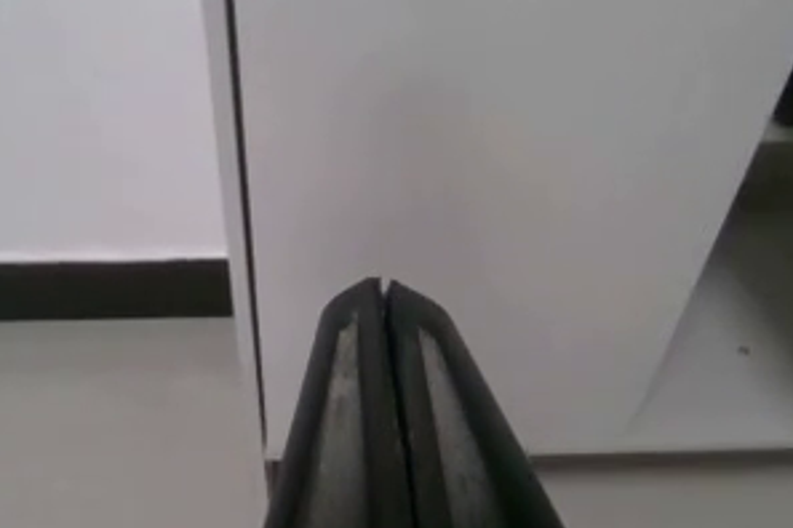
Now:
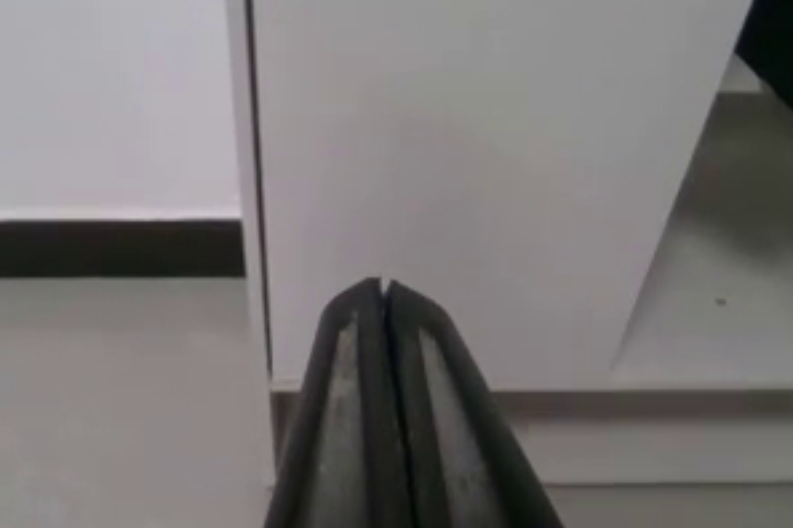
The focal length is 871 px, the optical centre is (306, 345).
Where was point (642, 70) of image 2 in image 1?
[671, 133]
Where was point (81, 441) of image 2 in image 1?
[64, 502]
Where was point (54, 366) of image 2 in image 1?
[36, 419]
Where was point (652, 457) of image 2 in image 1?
[671, 512]
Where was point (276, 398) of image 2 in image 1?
[269, 465]
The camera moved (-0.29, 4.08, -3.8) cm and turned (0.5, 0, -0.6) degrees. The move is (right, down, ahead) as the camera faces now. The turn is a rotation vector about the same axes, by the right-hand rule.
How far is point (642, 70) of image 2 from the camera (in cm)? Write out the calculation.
Same point in image 1: (671, 133)
Lens distortion: small
Corrected for the turn = (671, 133) rotated by (-0.5, 0, 0.6) degrees = (672, 145)
Disparity in y = 145 − 70 = 75 px
Pixels from centre = 145 − 345 = -200 px
Depth = (focal length × move down − pixels from centre × move ahead) / disparity = (871 × 4.08 − (-200) × (-3.8)) / 75 = (3553.68 − 760) / 75 = 2793.68 / 75 = 37.2 cm
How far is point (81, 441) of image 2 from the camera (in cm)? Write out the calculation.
Same point in image 1: (64, 502)
Lens distortion: small
Corrected for the turn = (64, 502) rotated by (-0.5, 0, 0.6) degrees = (62, 507)
Disparity in y = 507 − 441 = 66 px
Pixels from centre = 507 − 345 = 162 px
Depth = (focal length × move down − pixels from centre × move ahead) / disparity = (871 × 4.08 − 162 × (-3.8)) / 66 = (3553.68 − (-615.6)) / 66 = 4169.28 / 66 = 63.2 cm
